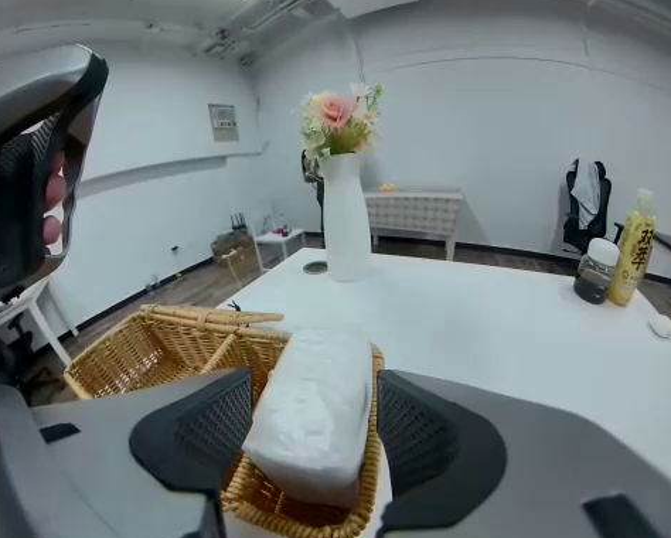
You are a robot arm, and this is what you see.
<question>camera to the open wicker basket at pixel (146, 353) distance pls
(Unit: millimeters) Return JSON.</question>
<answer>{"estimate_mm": 217}</answer>
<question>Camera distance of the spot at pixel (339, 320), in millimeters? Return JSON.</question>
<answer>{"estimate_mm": 323}</answer>
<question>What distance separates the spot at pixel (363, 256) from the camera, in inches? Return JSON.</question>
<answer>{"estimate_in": 15.4}</answer>
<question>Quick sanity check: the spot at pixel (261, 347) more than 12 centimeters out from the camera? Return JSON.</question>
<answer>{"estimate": true}</answer>
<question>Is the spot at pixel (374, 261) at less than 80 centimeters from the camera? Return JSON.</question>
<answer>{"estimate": true}</answer>
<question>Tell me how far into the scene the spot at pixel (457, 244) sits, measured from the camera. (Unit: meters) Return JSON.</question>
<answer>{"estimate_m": 2.417}</answer>
